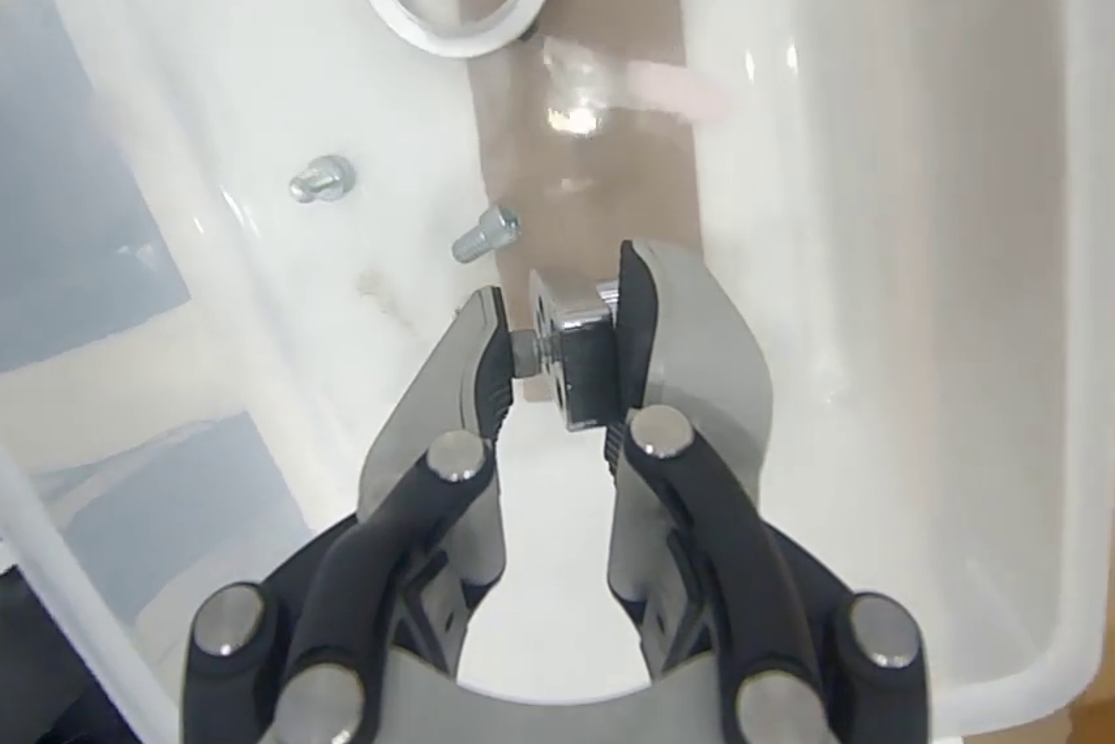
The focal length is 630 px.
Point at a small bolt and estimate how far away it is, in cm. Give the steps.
Pixel: (329, 178)
Edge pixels: (290, 181), (355, 175)
Size in the image = √((355 − 290)² + (181 − 175)²) = 65 px
True size ≈ 1.9 cm
Depth = focal length × true size ÷ size in the image = 630 × 1.9 ÷ 65 = 18.4 cm
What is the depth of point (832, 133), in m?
0.177
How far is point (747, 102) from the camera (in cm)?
17.5
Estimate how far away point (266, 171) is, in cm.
18.5
